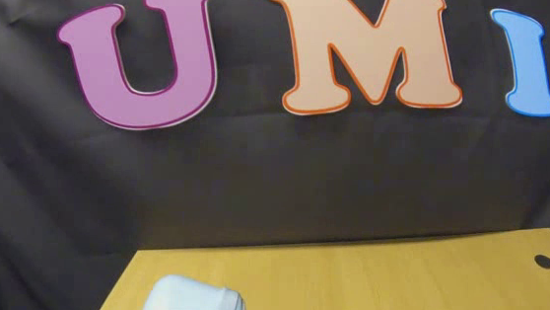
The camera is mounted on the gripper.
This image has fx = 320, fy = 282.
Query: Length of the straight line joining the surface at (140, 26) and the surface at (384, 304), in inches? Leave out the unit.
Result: 27.3
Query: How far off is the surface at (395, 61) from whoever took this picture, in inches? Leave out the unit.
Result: 20.8
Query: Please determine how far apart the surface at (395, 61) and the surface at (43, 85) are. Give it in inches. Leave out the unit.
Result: 26.2
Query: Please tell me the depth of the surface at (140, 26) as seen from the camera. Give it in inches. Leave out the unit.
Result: 19.3
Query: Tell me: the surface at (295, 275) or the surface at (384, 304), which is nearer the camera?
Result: surface at (384, 304)
